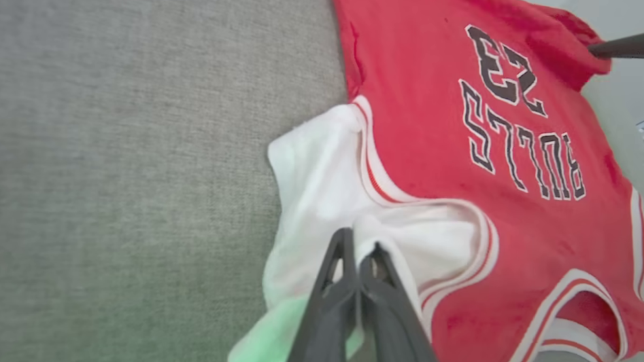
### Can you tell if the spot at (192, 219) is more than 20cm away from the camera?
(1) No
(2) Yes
1

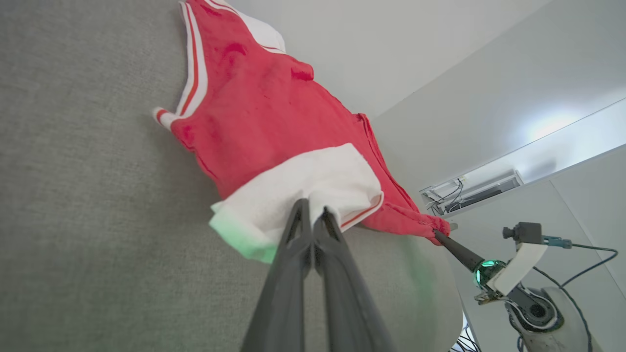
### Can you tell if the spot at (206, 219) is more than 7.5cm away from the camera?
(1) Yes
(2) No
1

